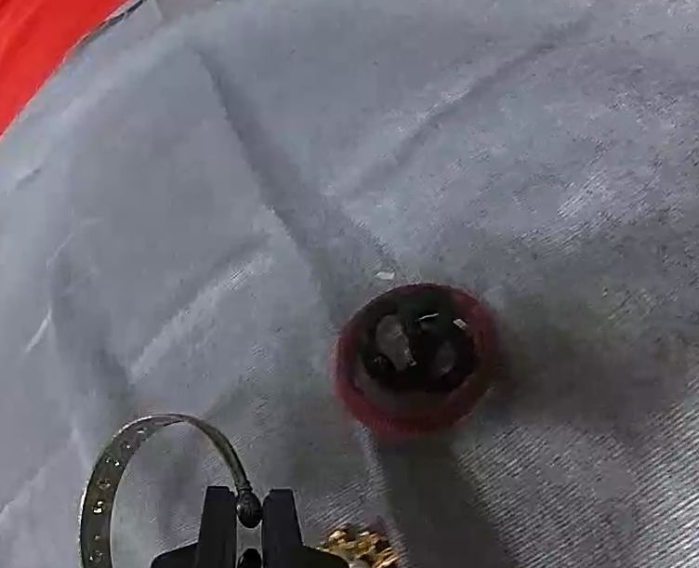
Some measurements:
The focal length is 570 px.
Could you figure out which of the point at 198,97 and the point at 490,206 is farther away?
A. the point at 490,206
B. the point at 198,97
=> B.
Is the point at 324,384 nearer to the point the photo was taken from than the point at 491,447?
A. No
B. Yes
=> A.
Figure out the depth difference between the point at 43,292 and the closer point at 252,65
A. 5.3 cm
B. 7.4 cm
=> B.
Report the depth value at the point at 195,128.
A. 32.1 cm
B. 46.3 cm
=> A.
